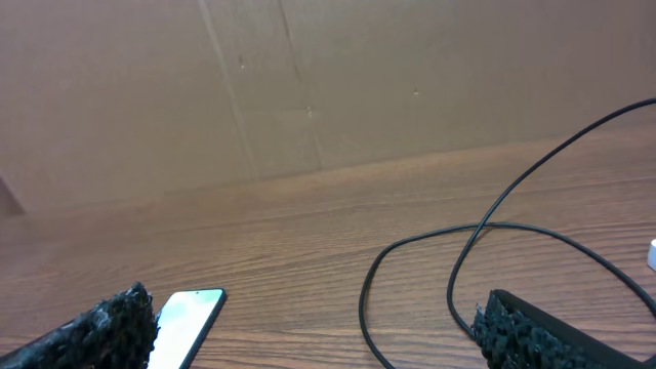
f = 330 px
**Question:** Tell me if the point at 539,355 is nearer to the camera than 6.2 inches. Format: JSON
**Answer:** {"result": true}

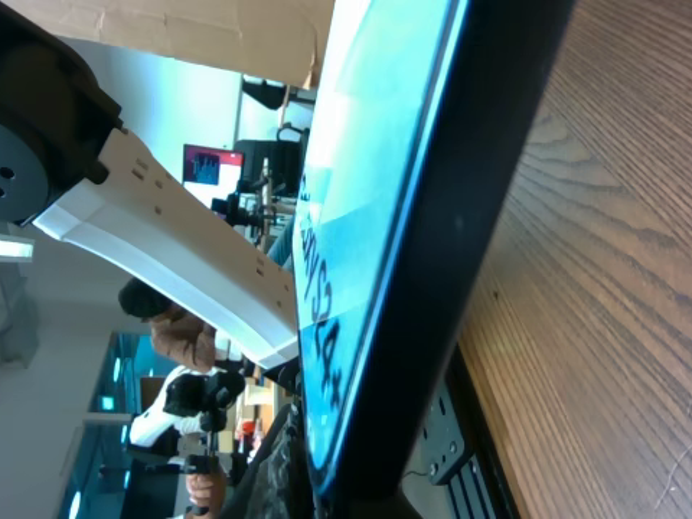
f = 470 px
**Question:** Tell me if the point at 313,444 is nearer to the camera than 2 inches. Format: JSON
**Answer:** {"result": false}

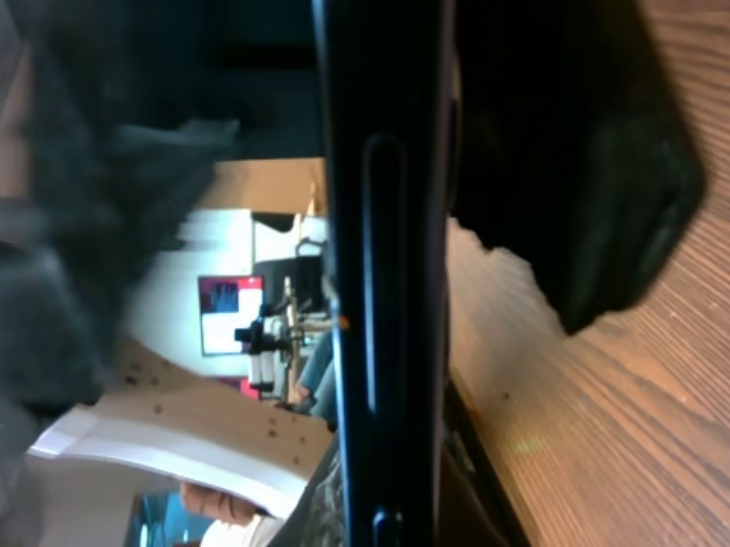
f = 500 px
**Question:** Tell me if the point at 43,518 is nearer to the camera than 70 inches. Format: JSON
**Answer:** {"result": false}

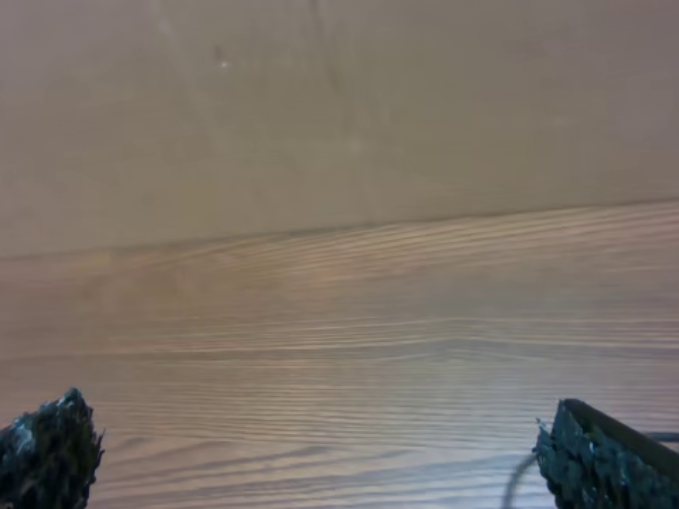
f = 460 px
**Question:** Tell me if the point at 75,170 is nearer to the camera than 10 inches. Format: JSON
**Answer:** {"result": false}

